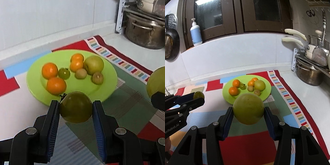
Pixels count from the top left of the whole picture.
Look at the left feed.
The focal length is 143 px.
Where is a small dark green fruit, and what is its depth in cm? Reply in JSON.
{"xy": [75, 107], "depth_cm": 11.0}
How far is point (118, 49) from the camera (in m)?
0.494
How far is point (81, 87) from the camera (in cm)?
32.9
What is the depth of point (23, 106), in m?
0.283
